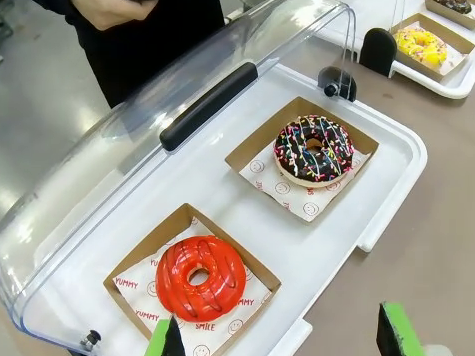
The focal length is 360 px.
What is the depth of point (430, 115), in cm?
49.3
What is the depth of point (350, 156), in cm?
41.8
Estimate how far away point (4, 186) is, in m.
1.612
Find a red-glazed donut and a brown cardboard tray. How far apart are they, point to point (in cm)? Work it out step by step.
Red-glazed donut: at (209, 300), depth ≈ 33.8 cm
Brown cardboard tray: at (178, 220), depth ≈ 39.6 cm
Offset across the image ≈ 8.7 cm
Depth offset = 39.6 - 33.8 = 5.8 cm
Total distance = √(offset across the image² + depth offset²) = √(8.7² + 5.8²) = 10.5 cm
